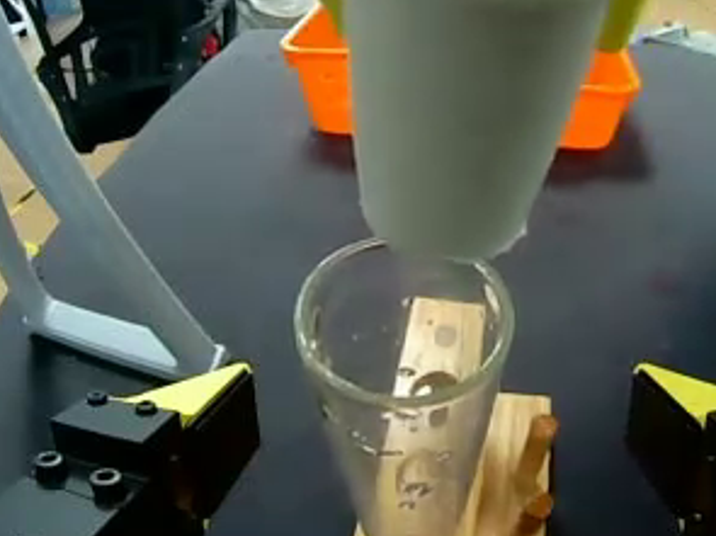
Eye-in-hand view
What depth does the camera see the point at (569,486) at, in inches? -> The camera is 8.7 in from the point at (569,486).
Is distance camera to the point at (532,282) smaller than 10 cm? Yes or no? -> no
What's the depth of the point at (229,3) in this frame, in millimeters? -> Close to 1257 mm.
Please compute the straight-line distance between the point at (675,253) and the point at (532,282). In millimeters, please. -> I get 109 mm.
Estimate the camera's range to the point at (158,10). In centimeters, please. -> About 101.4 cm from the camera.
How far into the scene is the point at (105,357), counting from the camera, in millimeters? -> About 302 mm.
